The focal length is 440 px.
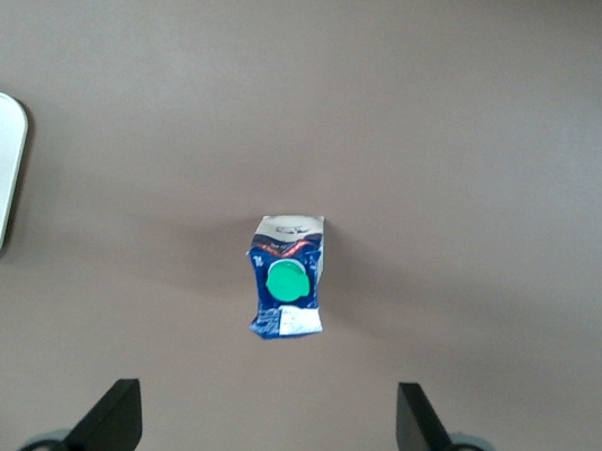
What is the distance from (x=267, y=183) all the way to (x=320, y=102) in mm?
115

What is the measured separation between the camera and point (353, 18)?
0.501 meters

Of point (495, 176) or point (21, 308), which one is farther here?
point (21, 308)

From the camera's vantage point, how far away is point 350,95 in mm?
515

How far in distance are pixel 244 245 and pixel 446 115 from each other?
11.40 inches

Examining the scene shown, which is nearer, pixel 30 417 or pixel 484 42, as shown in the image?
pixel 484 42

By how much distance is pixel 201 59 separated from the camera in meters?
0.519

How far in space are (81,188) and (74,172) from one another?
0.83 inches

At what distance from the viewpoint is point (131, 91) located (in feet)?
1.740

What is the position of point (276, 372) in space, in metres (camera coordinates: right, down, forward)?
(-0.033, 0.196, 0.575)

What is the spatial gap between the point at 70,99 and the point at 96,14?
0.106m

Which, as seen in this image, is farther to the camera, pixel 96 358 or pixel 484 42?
pixel 96 358

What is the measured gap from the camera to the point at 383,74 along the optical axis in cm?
50.9

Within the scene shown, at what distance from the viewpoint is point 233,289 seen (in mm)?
561

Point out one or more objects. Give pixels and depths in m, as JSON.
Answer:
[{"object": "milk", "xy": [289, 279], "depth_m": 0.349}]

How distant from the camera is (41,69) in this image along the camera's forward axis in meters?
0.533

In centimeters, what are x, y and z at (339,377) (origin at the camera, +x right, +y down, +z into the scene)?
(5.0, 20.1, 57.1)

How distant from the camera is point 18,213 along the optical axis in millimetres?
563
